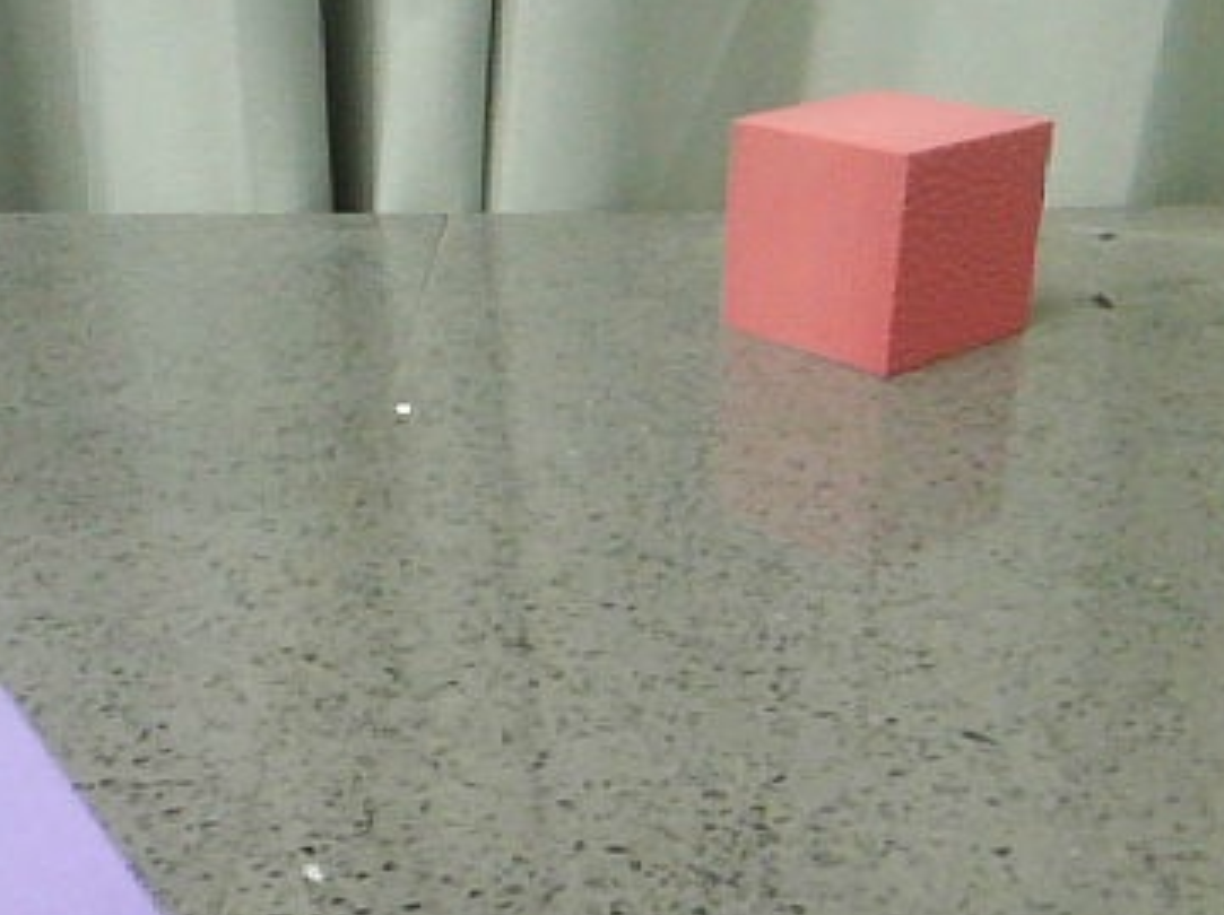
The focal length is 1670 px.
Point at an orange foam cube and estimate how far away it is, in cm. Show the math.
Pixel: (879, 205)
Opposite edges: (727, 214), (1033, 250)
Size in pixels = sqrt((1033 - 727)^2 + (250 - 214)^2) = 308 px
Real size: about 8.4 cm
Depth = focal length * real size / size in pixels = 1670 * 8.4 / 308 = 45.5 cm
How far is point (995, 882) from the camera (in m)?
0.253
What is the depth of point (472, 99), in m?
0.600
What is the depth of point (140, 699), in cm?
30.9
